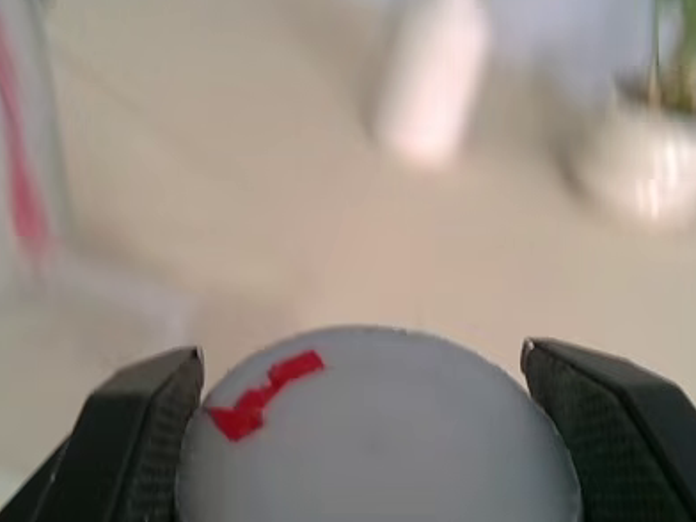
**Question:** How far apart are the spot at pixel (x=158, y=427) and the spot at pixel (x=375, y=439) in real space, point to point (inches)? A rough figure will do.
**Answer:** approx 1in

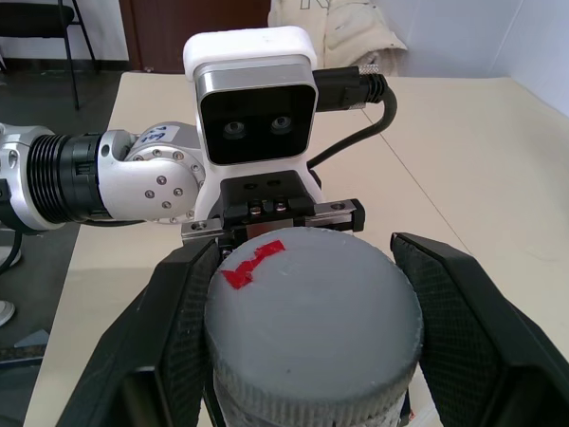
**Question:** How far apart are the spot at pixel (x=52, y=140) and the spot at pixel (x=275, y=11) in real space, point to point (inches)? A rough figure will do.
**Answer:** approx 51in

